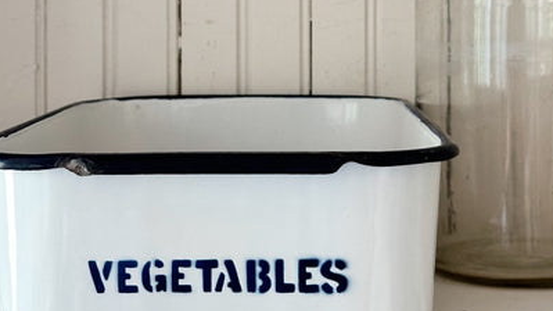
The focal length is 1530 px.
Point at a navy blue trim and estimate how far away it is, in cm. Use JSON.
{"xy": [207, 158], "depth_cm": 68.8}
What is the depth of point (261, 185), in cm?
69.0
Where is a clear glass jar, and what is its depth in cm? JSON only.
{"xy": [524, 78], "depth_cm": 85.7}
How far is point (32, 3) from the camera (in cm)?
92.3
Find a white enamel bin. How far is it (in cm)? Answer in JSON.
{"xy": [216, 238], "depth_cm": 69.2}
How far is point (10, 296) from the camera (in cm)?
69.9
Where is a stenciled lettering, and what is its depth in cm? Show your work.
Location: (221, 276)
Opposite edges: (90, 276), (348, 276)
Size in the image = 348 - 90 = 258 px
Real size ≈ 11.7 cm
Distance = focal length · real size / size in the image = 1530 · 11.7 / 258 = 69.4 cm
